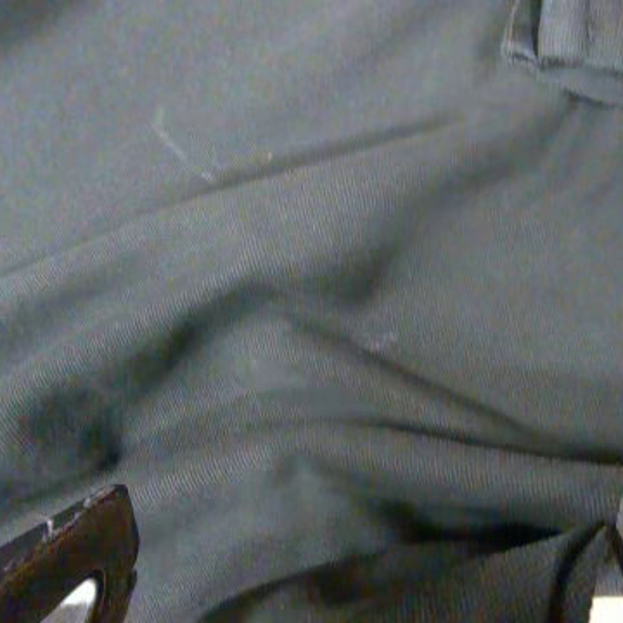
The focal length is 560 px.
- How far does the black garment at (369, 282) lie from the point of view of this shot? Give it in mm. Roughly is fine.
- about 150 mm
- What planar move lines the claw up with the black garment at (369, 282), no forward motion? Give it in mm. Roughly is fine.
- left: 6 mm, then up: 15 mm
